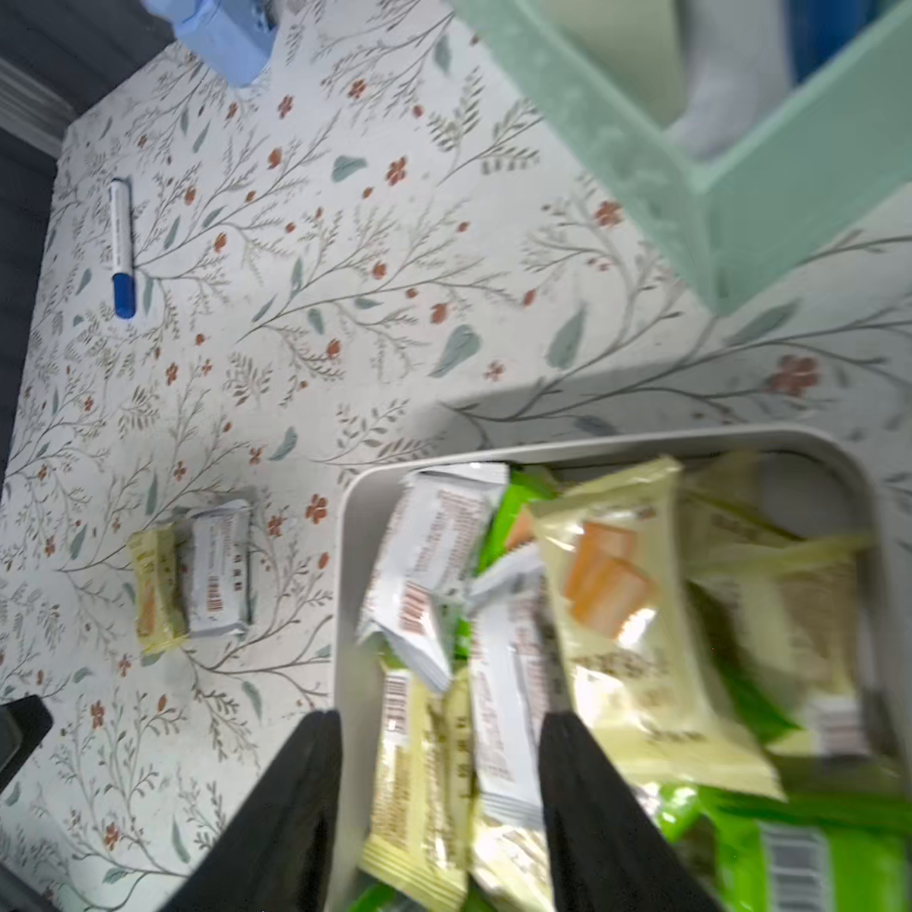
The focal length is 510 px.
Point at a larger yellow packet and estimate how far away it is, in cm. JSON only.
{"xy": [657, 710], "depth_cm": 14.4}
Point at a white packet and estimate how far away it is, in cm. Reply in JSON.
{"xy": [448, 498], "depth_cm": 21.7}
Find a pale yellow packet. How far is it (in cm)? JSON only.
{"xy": [150, 546], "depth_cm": 35.5}
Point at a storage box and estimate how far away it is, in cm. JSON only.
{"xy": [818, 495], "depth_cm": 18.2}
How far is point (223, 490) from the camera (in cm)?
36.2
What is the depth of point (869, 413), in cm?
18.2
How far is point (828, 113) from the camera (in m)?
0.134
